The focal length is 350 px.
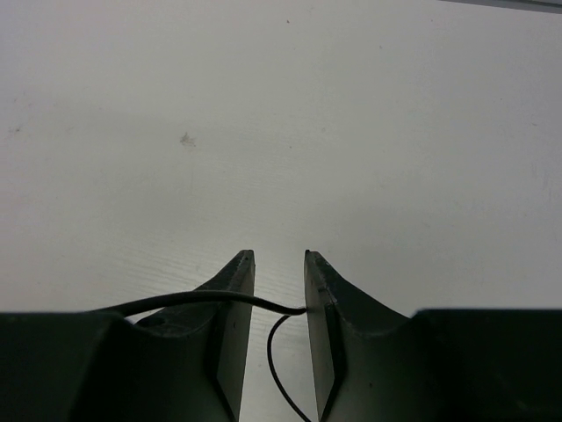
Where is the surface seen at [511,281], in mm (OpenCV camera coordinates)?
(196, 60, 287)

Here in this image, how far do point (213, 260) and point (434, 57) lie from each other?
0.327 meters

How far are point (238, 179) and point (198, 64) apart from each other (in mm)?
161

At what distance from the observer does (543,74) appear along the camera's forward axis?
369 mm

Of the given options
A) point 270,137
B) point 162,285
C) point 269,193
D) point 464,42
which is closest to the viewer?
point 162,285

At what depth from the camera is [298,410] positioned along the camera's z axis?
258mm

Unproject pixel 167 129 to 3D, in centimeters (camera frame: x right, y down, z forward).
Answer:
(-11.7, -8.5, 36.6)

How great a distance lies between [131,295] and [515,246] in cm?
33.7

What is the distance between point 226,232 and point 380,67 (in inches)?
9.85

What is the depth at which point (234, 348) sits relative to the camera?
9.2 cm

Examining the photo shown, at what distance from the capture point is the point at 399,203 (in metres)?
0.319

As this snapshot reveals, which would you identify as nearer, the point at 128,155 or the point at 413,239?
the point at 413,239

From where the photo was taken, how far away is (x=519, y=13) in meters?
0.405

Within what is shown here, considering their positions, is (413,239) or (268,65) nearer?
(413,239)

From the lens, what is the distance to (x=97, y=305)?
29.7cm

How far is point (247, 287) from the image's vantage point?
0.123 meters

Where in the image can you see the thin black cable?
[211,296]

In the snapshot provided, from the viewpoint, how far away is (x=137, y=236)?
32.0cm
